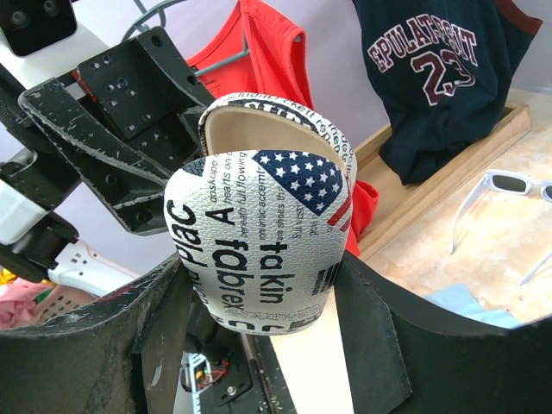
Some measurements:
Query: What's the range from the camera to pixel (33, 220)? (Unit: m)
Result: Its depth is about 0.408 m.
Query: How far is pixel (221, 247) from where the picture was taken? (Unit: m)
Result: It's 0.105 m away.
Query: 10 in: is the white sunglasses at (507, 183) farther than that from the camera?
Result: Yes.
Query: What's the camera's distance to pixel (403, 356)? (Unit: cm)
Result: 7.4 cm.
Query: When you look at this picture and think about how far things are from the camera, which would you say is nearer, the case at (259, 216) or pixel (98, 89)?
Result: The case at (259, 216) is nearer the lens.
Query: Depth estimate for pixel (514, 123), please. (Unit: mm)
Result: About 590 mm from the camera.
